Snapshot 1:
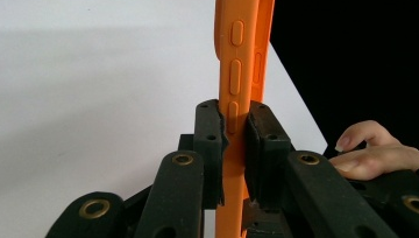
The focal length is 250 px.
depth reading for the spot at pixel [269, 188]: 0.08 m
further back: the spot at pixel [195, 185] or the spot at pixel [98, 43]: the spot at pixel [98, 43]
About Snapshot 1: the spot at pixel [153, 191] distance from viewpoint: 0.06 m
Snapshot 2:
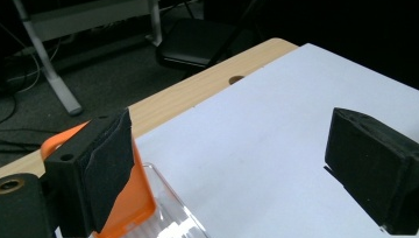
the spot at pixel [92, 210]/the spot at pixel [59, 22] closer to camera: the spot at pixel [92, 210]
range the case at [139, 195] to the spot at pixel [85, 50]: 1.79 m
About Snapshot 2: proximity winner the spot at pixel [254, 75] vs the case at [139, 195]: the case at [139, 195]
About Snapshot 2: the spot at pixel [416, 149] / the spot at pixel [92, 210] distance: 0.09 m
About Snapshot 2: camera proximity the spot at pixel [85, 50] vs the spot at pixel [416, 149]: the spot at pixel [416, 149]
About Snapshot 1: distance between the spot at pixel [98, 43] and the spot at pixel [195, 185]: 0.20 m
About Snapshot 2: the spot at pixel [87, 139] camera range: 0.08 m
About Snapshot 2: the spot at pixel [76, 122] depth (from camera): 1.32 m
